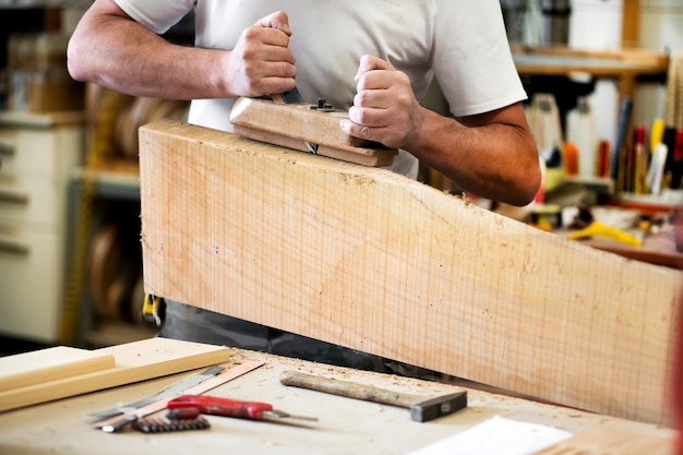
Size comparison between the hand plane at (304, 128) and the screwdriver at (231, 408), please. Which is bigger? Answer: The hand plane
